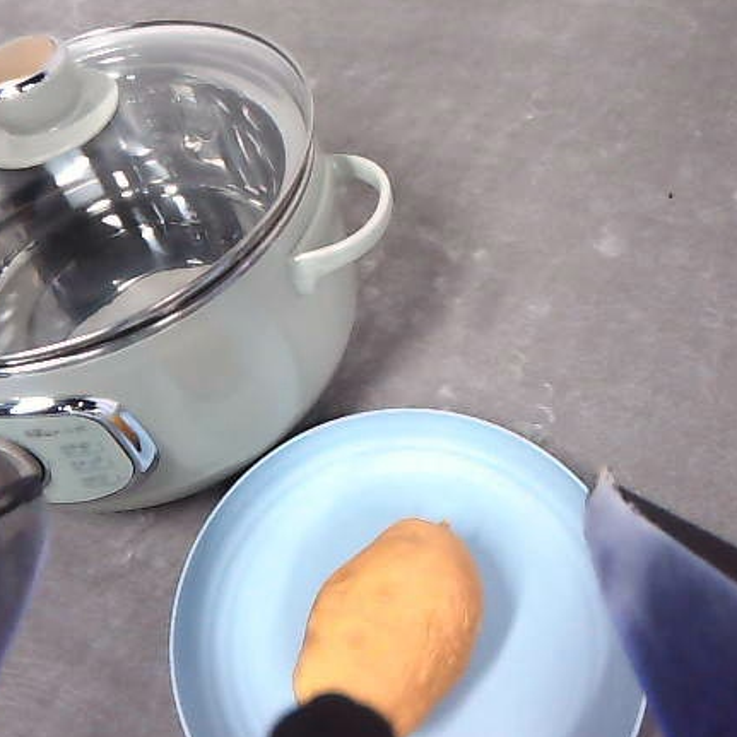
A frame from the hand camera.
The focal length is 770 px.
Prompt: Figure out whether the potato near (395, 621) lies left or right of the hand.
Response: Right, that's it.

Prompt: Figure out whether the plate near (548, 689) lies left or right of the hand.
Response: Right, that's it.

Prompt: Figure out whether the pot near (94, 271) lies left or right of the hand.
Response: Left, that's it.

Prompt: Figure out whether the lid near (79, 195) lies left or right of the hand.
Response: Left, that's it.

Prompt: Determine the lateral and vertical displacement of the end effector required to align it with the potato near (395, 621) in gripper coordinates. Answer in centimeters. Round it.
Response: Shift 3 cm right and 13 cm down.

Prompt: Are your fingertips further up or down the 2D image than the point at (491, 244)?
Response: In the 2D image, the fingertips appear further down.

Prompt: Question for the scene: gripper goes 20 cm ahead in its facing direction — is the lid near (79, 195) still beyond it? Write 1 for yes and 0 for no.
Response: 1

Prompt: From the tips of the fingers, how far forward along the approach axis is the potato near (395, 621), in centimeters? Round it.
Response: About 12 cm, forward only.

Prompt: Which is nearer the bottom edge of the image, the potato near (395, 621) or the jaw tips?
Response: The potato near (395, 621) is nearer the bottom of the image than the jaw tips.

